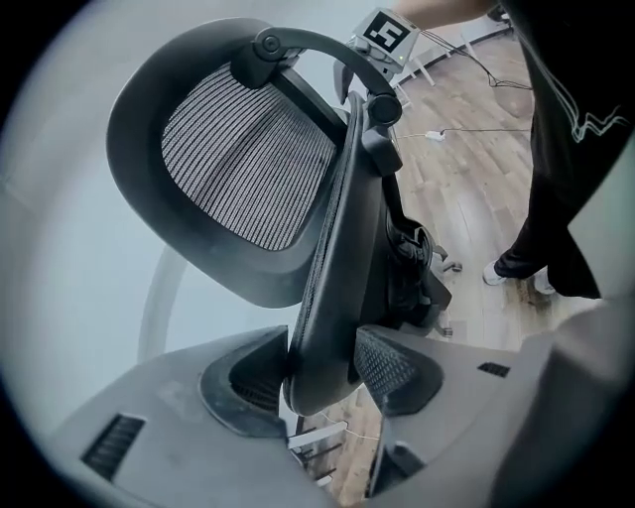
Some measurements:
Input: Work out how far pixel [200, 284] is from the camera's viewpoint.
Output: 34.1 in
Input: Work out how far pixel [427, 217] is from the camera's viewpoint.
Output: 36.3 in
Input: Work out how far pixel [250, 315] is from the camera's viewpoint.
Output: 40.4 in
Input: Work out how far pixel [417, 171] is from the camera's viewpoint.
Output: 42.4 in
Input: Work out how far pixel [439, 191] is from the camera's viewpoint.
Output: 34.7 in
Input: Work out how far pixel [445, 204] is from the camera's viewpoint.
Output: 32.3 in
